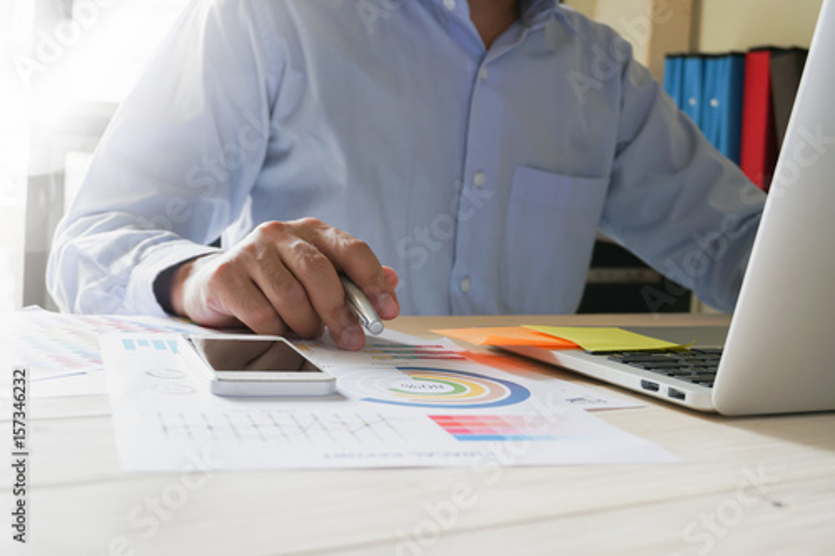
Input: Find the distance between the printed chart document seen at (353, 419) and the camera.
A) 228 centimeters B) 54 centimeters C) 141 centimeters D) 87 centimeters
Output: B) 54 centimeters
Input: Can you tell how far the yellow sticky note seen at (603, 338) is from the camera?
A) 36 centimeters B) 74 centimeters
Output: B) 74 centimeters
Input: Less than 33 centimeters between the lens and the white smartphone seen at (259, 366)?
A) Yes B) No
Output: B) No
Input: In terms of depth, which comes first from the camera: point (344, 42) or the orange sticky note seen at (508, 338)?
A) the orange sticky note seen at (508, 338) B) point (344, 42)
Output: A) the orange sticky note seen at (508, 338)
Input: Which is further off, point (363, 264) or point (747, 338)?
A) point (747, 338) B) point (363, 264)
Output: B) point (363, 264)
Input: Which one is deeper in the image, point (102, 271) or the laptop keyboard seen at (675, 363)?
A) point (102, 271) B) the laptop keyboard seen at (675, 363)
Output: A) point (102, 271)
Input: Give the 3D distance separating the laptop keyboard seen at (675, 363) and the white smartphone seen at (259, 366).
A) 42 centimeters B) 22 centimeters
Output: B) 22 centimeters
